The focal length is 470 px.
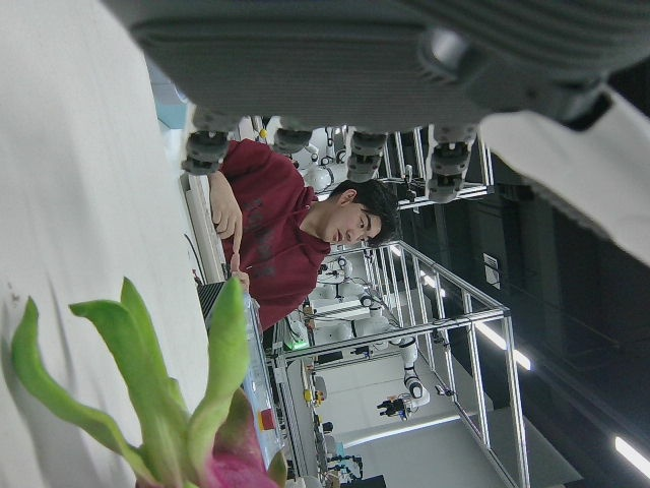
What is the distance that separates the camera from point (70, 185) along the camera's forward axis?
27.7 centimetres

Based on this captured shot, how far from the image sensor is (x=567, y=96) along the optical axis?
0.075 metres

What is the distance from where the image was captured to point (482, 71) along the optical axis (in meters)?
0.077

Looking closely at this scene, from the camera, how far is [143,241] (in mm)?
384

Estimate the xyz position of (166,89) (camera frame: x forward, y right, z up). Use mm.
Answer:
(565, -193, 183)

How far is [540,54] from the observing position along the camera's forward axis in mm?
67

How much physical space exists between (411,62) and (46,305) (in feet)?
0.729

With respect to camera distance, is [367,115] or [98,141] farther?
[98,141]

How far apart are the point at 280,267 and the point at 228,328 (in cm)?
120.9

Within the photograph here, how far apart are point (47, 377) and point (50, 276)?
0.215 feet

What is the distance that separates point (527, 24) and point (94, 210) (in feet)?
0.978

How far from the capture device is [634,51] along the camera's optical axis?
6.6 centimetres

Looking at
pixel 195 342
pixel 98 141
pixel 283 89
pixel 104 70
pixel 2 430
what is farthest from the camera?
pixel 195 342

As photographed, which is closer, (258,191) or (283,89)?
(283,89)

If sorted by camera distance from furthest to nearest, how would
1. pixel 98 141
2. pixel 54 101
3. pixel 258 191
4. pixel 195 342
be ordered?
1. pixel 258 191
2. pixel 195 342
3. pixel 98 141
4. pixel 54 101

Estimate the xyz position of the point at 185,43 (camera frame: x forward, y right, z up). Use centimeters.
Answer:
(8.0, -2.4, 3.4)

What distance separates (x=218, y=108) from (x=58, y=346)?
0.194 meters

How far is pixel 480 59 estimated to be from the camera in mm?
75

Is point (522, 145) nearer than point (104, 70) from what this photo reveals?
Yes

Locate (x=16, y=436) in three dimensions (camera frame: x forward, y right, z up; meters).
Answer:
(0.191, -0.127, -0.079)

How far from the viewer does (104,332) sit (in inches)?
8.06

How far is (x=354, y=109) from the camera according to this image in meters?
0.092

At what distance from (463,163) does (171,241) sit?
1.133 feet
